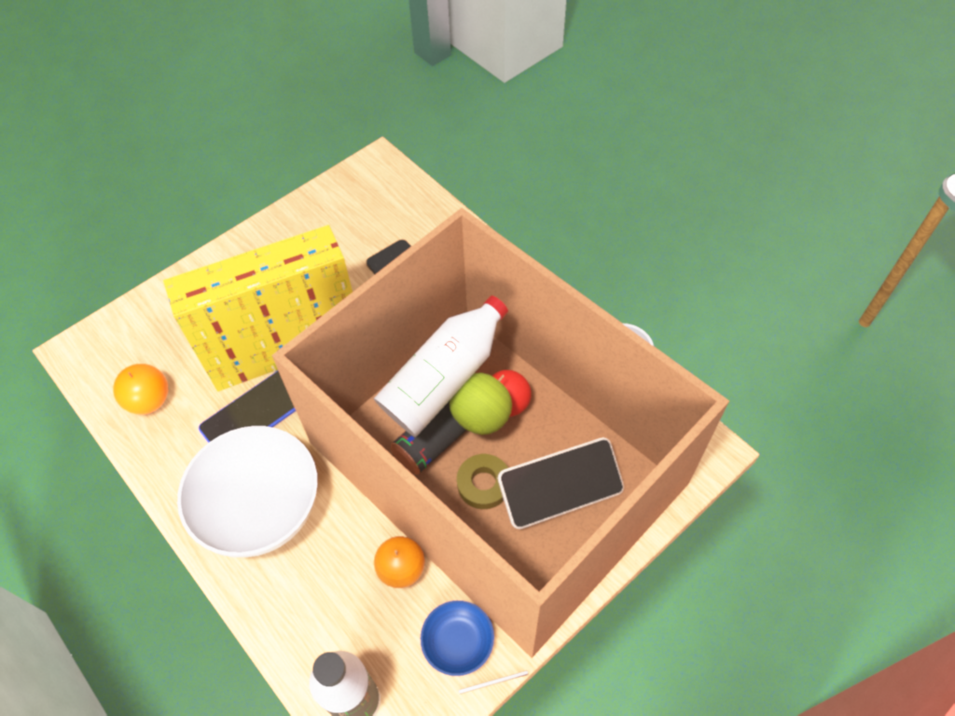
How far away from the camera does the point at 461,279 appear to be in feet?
3.696

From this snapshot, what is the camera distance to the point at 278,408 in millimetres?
1128

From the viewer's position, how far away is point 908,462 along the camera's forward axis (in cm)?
179.7

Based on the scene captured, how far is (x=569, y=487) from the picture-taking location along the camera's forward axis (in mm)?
1037

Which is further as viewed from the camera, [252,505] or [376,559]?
[252,505]

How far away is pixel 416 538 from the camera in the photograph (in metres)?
0.996

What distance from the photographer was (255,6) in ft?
8.836

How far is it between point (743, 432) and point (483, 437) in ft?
3.100

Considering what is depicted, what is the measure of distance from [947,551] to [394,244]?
4.248 ft

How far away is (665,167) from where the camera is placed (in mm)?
2275

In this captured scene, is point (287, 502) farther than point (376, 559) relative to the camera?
Yes

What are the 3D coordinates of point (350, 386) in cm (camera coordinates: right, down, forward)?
(-16.5, 3.7, 107.8)

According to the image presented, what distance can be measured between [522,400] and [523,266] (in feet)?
0.610

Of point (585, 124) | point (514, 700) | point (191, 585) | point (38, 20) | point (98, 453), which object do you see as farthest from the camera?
point (38, 20)

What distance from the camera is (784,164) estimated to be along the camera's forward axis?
7.451ft

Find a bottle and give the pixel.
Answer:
(343, 685)

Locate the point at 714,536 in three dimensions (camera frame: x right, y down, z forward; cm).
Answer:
(49.2, 37.0, 171.9)

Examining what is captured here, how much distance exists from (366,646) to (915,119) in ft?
7.201
